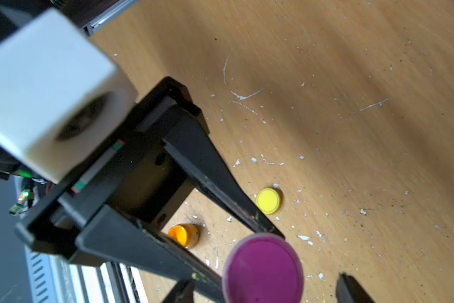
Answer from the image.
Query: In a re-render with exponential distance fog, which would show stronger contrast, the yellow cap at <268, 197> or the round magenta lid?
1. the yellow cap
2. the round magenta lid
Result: 2
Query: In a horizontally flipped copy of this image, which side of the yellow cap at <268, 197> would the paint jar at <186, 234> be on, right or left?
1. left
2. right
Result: 2
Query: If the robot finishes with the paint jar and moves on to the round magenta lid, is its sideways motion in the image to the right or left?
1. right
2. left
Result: 1
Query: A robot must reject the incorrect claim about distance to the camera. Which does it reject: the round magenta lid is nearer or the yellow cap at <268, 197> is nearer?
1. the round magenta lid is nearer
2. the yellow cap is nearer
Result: 2
